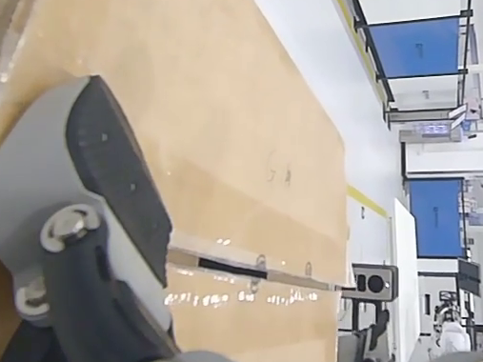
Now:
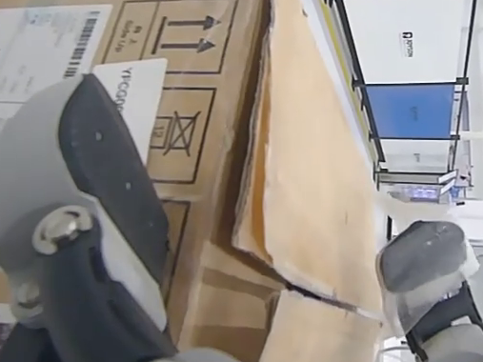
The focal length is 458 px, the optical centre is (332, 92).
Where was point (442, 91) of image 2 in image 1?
[447, 26]
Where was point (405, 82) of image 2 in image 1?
[408, 19]
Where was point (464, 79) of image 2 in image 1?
[468, 11]
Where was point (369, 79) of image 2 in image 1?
[371, 19]
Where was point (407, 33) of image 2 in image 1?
out of view
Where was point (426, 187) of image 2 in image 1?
[437, 123]
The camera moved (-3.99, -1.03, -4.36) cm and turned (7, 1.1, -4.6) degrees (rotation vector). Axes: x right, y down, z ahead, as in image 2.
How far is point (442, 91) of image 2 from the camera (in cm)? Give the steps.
In image 1: (447, 26)
Lens distortion: small
Corrected for the turn = (447, 26) rotated by (-7, -1.1, 4.6) degrees = (439, 91)
Disparity in x = 439 - 442 = -3 px, too small to triangulate
Depth by eye ≈ 418.1 cm
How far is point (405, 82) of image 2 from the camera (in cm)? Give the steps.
In image 1: (408, 19)
Lens distortion: small
Corrected for the turn = (408, 19) rotated by (-7, -1.1, 4.6) degrees = (402, 81)
Disparity in x = 402 - 405 = -3 px, too small to triangulate
Depth by eye ≈ 426.7 cm
